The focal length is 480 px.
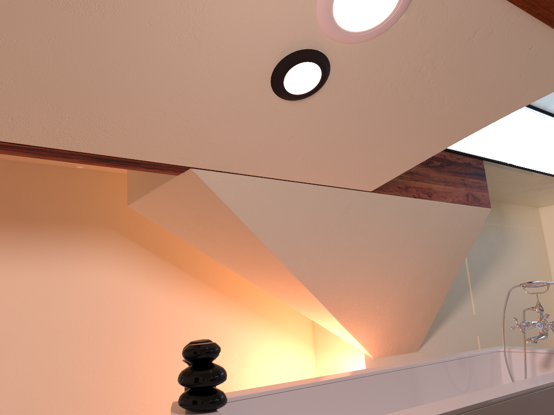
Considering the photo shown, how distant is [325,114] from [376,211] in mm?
869

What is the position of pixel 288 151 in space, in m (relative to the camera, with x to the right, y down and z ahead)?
(0.05, -0.34, 2.15)

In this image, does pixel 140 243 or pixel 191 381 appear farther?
pixel 140 243

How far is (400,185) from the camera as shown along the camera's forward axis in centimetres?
281

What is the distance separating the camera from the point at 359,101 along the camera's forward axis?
206 centimetres

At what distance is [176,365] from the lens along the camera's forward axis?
3.21 m

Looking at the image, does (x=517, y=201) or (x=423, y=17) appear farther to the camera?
(x=517, y=201)

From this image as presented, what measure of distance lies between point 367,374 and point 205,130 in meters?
1.25

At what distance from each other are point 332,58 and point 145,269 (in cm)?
198

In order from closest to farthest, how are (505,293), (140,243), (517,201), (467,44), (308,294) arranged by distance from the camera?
(467,44)
(308,294)
(140,243)
(505,293)
(517,201)

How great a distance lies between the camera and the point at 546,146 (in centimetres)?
417

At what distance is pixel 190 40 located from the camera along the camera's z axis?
5.16 feet

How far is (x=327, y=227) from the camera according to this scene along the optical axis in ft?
8.51

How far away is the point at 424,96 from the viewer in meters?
2.18

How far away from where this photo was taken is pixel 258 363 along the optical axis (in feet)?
11.7

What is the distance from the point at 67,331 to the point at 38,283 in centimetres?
33

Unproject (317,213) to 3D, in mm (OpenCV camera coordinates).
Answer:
(211, -71, 2506)

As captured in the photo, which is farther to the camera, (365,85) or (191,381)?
(365,85)

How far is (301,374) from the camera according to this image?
3783 mm

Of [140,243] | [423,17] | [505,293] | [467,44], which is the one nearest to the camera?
[423,17]

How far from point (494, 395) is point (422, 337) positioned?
2322 millimetres

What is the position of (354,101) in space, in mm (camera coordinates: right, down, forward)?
(330, -535, 2051)

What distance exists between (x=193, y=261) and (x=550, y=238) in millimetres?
4108
